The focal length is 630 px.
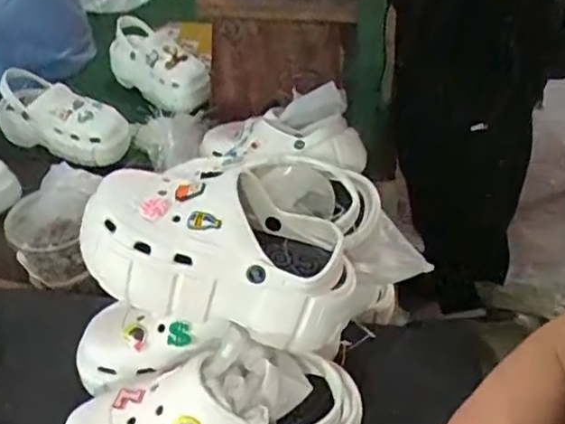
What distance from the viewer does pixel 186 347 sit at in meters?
0.584

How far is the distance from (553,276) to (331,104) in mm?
1343

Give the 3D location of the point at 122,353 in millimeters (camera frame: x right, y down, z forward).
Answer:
(-152, 134, 594)

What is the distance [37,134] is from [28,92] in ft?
0.276

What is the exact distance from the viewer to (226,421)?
507mm

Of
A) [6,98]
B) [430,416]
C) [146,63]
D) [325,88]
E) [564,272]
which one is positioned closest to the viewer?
[430,416]

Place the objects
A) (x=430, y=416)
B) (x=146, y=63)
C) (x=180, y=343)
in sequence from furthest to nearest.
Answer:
(x=146, y=63), (x=430, y=416), (x=180, y=343)

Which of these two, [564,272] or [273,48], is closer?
[273,48]

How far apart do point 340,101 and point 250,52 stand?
176 mm

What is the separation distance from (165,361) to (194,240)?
0.140 m

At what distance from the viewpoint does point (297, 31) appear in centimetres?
106.2

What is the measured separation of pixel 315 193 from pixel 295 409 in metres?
0.216

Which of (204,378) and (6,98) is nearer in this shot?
(204,378)

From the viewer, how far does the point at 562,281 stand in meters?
2.021

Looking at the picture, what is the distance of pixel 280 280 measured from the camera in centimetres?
51.3

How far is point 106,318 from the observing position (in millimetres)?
604

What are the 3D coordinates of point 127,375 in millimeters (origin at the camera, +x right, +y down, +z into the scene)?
(-147, 155, 597)

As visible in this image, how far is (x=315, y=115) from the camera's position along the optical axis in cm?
105.2

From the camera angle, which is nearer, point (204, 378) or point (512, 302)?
point (204, 378)

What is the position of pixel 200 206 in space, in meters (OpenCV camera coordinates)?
(-0.070, -0.005, 0.535)

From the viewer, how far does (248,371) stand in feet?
1.762

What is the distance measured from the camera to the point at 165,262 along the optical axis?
526 millimetres

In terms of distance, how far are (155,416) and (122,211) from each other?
0.576 ft
